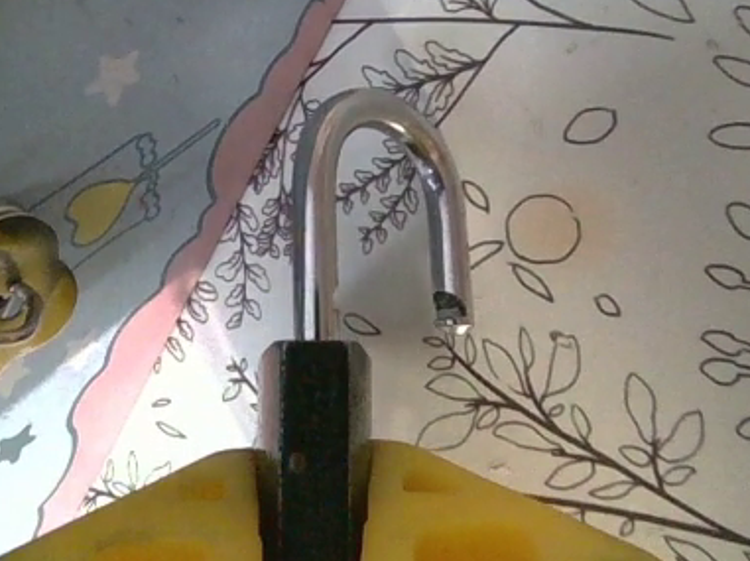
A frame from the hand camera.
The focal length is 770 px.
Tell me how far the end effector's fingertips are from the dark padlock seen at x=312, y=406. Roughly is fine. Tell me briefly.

Looks like 2cm.

